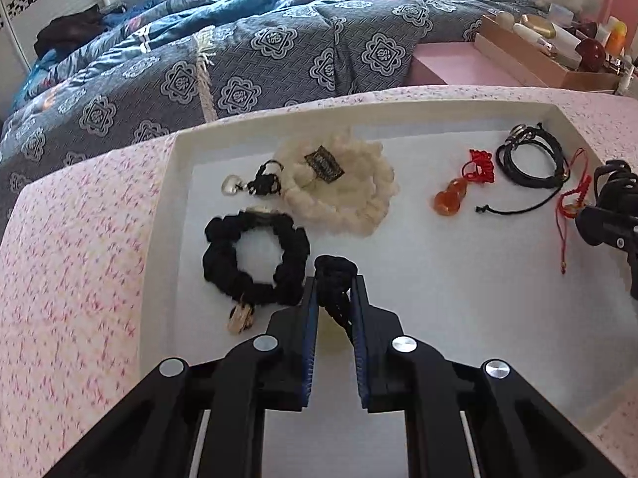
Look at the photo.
The cream scrunchie at (353, 203) is roughly 6.8 centimetres across.
A straight line from the white tray at (490, 292) to the black scrunchie at (222, 232) would be 16.0 centimetres long.
The range from the camera to the black scrunchie at (222, 232) is 16.6 centimetres.
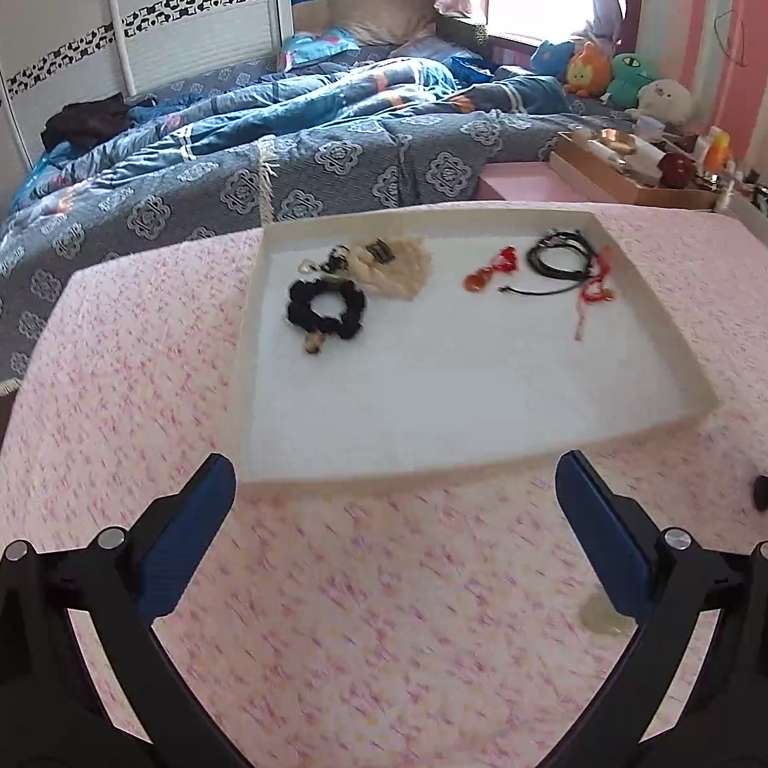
The black scrunchie is roughly 5.7 centimetres across.
A straight line from the white tray at (447, 379) to the black scrunchie at (303, 317) would be 11.2 centimetres long.
The range from the camera to the white tray is 26.6 centimetres.
